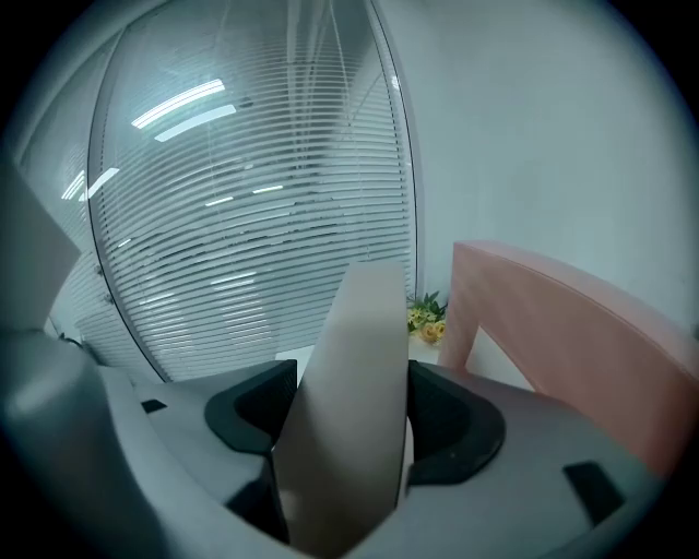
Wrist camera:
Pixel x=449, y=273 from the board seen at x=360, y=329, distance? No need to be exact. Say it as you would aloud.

Fifty-seven centimetres

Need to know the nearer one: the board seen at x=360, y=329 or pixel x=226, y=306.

The board seen at x=360, y=329

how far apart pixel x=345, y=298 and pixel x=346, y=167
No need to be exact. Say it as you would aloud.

Forty-two centimetres

